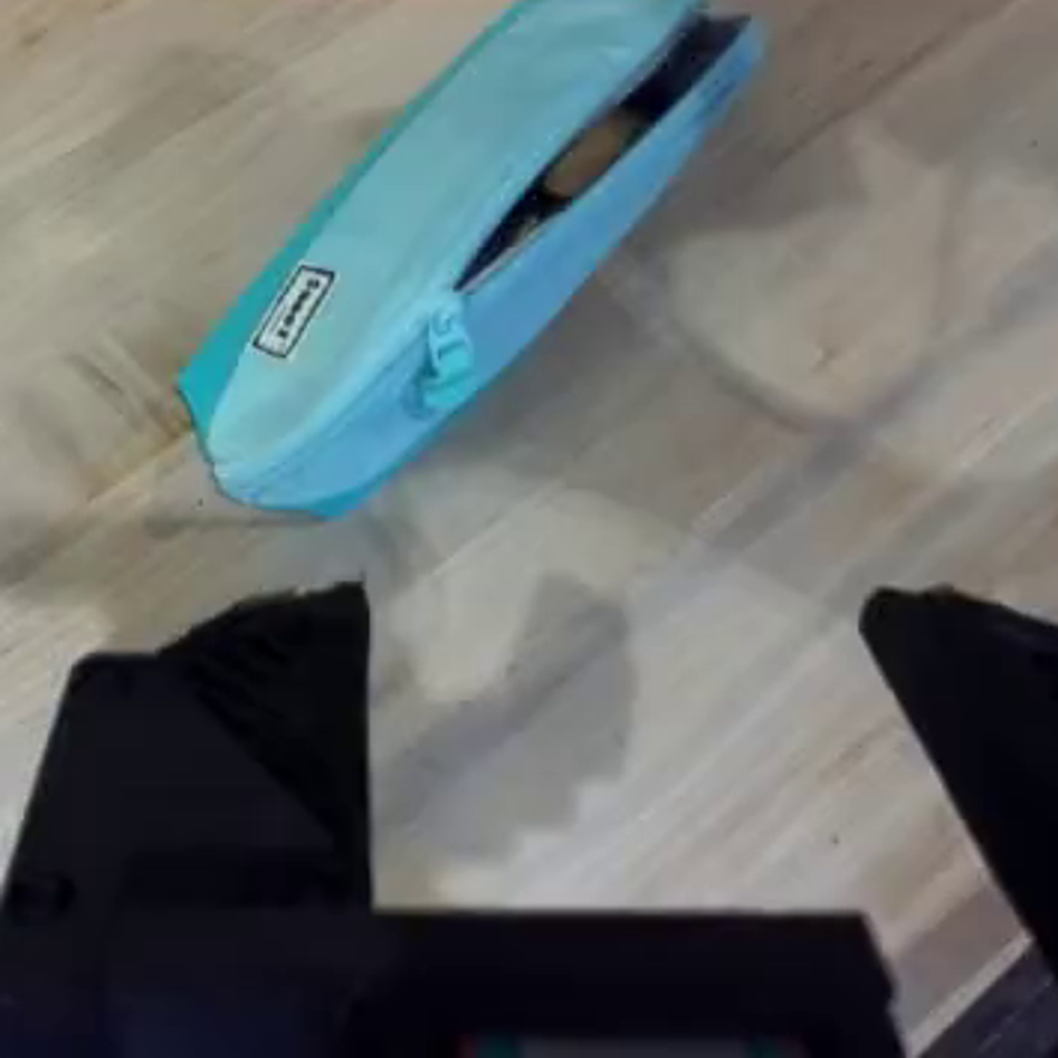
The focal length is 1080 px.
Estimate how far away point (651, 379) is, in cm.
42.3
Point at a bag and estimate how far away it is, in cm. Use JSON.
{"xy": [445, 251], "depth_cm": 32.2}
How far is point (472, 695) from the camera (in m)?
0.399
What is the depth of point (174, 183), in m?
0.392
